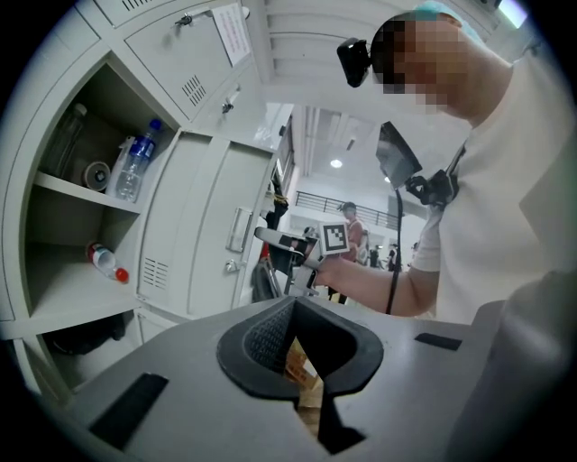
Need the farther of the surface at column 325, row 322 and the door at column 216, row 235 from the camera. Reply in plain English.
Checking the surface at column 325, row 322 against the door at column 216, row 235, the farther from the camera turns out to be the door at column 216, row 235.
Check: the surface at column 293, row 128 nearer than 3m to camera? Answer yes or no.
no
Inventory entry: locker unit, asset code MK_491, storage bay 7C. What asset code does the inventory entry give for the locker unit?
MK_491
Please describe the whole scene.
A person in a white top, with a camera strapped to their head, stands beside a bank of pale lockers and holds a device bearing a black and white square marker. An open compartment on the left has bottles on its shelves. Other people and a railing can be seen in the background of the bright room.
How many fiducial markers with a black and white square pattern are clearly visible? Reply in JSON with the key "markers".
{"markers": 1}
